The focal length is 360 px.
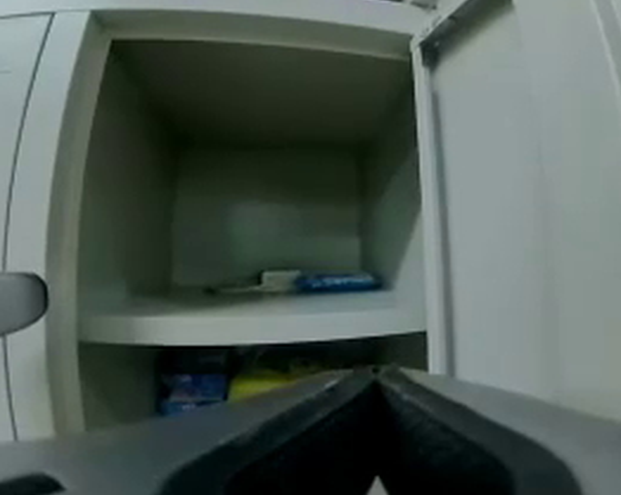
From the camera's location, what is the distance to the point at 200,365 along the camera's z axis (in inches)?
20.44

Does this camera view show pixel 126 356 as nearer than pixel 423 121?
No

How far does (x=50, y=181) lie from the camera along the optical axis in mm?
204

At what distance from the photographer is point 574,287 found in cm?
13.0

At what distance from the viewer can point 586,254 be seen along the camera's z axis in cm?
12.3

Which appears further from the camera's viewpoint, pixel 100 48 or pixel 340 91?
pixel 340 91

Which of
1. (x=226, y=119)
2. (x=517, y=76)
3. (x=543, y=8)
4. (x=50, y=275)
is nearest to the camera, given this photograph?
(x=543, y=8)

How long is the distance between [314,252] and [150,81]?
37.7cm

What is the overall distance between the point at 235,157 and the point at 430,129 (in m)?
0.450

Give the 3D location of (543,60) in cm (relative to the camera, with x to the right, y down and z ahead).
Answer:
(11.0, -8.8, 13.2)

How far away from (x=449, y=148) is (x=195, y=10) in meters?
0.207

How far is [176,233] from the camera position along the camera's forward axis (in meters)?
0.606

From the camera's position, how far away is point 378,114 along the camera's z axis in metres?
0.455

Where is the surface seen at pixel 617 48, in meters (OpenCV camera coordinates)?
(0.125, -0.080, 0.099)

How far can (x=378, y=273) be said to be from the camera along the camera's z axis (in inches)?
20.70

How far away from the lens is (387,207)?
47.7 centimetres

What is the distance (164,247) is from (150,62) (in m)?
0.302

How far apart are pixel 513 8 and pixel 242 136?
18.27 inches

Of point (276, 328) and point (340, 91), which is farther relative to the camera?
point (340, 91)

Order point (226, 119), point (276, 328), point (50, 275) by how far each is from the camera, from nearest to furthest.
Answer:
point (50, 275) < point (276, 328) < point (226, 119)

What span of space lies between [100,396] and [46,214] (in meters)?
0.191

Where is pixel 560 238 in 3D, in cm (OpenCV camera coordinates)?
(11.1, -0.1, 13.6)

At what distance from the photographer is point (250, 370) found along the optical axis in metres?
0.520
